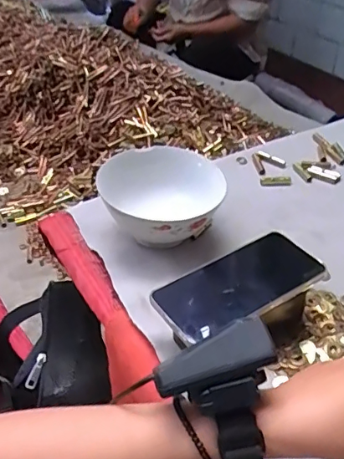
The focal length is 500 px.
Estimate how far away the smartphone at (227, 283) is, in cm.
47.7
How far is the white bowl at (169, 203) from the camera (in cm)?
59.8
